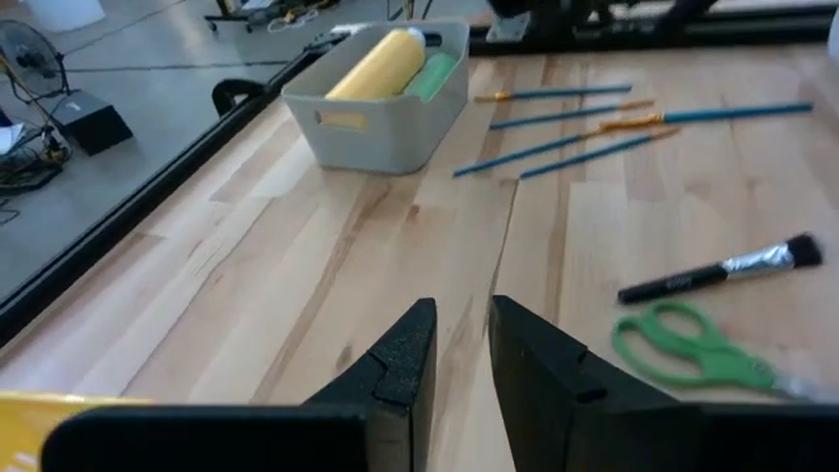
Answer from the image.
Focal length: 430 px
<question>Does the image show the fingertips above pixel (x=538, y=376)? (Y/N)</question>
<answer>Y</answer>
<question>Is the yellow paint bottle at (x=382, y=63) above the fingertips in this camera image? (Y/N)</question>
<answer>Y</answer>
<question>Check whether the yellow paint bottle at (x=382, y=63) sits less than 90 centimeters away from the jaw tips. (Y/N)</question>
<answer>Y</answer>
